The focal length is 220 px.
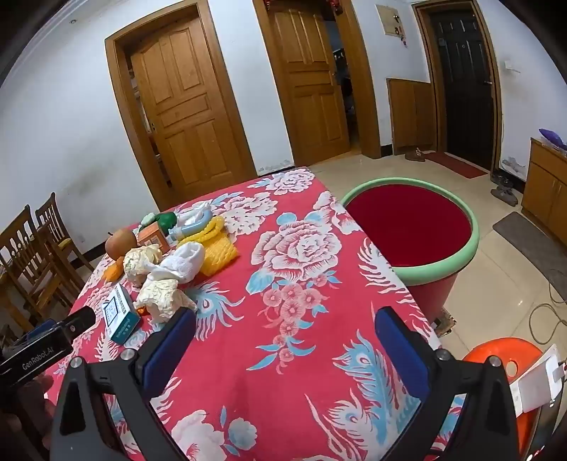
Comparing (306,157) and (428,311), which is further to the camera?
(306,157)

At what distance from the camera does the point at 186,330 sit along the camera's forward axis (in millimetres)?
91

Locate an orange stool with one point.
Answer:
(503, 358)

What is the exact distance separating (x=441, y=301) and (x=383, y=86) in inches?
90.43

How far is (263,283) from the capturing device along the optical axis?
9.25 inches

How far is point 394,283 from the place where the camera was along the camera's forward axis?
0.192 m

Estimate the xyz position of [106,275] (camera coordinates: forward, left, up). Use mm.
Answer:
(294, 321, -52)

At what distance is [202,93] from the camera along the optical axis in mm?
1519

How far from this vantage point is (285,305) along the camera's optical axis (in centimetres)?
20.4

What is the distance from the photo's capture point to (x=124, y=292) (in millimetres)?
235

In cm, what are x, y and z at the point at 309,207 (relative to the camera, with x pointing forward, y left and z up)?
(34.5, -4.1, 6.3)

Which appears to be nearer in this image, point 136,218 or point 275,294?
point 275,294

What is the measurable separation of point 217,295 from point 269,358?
10.1 cm

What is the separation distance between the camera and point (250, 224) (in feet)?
1.126

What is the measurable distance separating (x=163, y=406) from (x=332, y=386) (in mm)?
148

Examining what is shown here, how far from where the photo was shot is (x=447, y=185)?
1.369 metres

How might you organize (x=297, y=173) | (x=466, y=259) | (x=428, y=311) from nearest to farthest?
1. (x=466, y=259)
2. (x=428, y=311)
3. (x=297, y=173)

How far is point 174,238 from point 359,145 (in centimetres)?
277.2
